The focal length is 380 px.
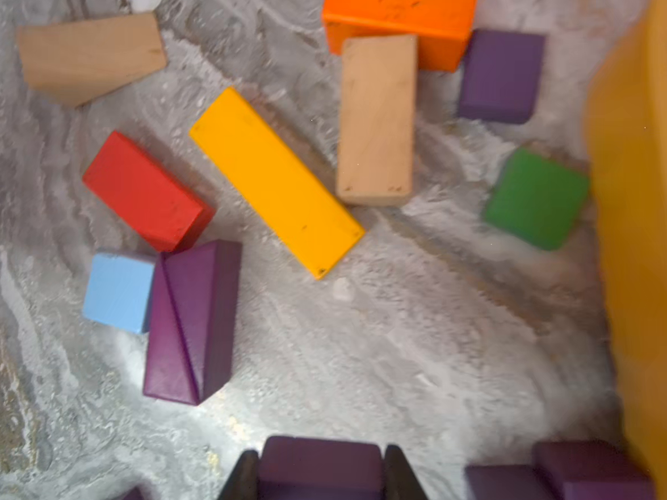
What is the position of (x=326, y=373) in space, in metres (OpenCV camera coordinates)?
(-0.003, 0.041, 0.138)

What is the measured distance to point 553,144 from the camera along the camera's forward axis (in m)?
0.126

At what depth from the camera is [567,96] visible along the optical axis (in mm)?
125

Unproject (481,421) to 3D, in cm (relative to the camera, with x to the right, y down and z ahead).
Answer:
(5.0, 5.5, 13.4)

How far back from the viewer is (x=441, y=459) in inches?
5.37

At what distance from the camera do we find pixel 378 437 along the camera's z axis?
138mm

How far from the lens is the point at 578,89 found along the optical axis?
0.409ft

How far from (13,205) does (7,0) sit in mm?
72

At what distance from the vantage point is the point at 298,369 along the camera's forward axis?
0.457ft

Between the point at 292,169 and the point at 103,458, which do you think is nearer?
the point at 292,169

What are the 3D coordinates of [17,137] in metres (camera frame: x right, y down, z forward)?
(-0.123, -0.041, 0.142)

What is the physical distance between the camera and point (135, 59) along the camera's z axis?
0.448 ft

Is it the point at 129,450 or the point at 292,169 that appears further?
the point at 129,450

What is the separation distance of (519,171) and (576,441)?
0.278 feet

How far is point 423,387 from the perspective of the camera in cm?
13.5

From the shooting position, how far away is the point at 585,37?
124 millimetres

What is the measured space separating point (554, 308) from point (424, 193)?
5.5cm

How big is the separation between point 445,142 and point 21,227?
16.3cm

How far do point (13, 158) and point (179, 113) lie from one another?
0.070 meters

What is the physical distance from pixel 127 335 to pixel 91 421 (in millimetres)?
38
